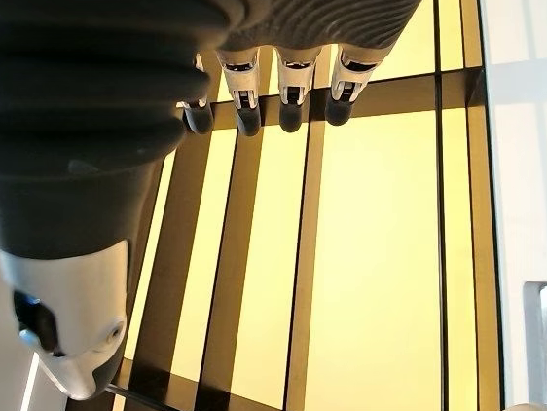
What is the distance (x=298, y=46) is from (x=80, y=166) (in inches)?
2.70

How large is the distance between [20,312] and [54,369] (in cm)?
2.1

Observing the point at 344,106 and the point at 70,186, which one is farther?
the point at 344,106

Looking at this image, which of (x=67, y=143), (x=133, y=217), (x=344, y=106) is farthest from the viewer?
(x=344, y=106)

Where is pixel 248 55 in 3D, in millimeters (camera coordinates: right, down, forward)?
(-8, -50, 104)

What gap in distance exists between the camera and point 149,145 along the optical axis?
0.06 meters

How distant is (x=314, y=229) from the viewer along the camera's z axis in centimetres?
62.8

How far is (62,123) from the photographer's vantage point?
47 millimetres

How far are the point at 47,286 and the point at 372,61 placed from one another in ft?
0.38

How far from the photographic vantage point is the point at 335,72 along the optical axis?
0.14 m

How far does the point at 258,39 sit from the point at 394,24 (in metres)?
0.04

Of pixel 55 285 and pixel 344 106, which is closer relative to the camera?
pixel 55 285

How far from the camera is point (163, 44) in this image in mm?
55

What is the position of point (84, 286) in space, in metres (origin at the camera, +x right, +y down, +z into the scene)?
(-0.041, 0.018, 0.064)

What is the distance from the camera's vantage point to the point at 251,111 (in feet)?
0.53

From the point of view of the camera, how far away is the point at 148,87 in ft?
0.18

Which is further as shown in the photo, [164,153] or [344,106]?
[344,106]

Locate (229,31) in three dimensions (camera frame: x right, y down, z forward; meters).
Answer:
(-0.010, -0.038, 0.068)

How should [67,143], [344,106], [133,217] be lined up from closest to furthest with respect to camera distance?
1. [67,143]
2. [133,217]
3. [344,106]

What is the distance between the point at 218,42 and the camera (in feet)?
0.22

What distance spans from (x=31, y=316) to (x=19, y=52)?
0.05m

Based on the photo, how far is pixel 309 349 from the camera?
1.877ft

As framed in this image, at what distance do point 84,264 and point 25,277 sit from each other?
0.01 m
